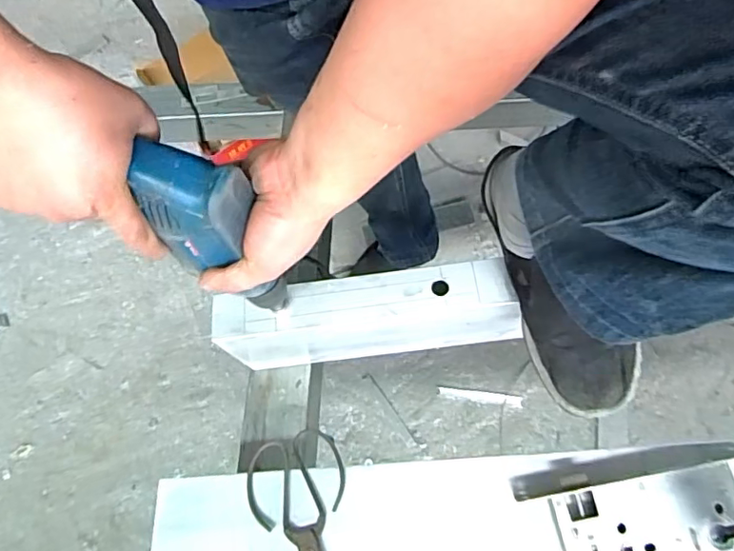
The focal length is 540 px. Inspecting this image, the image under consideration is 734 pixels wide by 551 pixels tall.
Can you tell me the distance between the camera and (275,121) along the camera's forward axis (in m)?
1.009

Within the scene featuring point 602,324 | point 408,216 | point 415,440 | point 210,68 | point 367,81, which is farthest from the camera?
point 210,68

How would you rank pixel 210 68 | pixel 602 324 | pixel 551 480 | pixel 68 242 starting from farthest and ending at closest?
pixel 210 68 > pixel 68 242 > pixel 551 480 > pixel 602 324

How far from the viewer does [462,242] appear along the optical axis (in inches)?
47.45

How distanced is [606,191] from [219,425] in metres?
0.990

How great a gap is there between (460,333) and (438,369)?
0.495 meters

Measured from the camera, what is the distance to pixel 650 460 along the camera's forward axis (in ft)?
1.886

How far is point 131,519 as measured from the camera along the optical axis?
3.507 feet

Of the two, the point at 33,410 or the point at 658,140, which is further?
the point at 33,410

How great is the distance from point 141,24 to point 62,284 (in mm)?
825

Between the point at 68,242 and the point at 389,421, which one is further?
the point at 68,242

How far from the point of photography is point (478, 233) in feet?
3.939

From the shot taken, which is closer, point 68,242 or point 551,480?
point 551,480

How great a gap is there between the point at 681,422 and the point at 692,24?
105.2 centimetres

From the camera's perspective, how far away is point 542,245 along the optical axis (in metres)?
0.424

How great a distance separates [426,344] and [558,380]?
19.0 cm

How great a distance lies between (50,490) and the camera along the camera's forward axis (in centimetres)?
110.0

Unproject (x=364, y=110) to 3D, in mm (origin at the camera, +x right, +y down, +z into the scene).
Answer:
(-1, -85, 271)

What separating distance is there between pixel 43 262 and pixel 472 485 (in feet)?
3.779

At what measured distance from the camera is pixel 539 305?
19.40 inches

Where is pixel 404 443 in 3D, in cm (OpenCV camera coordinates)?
(7.2, 31.1, 106.4)

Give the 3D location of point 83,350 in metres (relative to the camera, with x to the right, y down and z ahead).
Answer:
(-0.612, 0.157, 1.215)

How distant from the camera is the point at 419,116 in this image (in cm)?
26.6
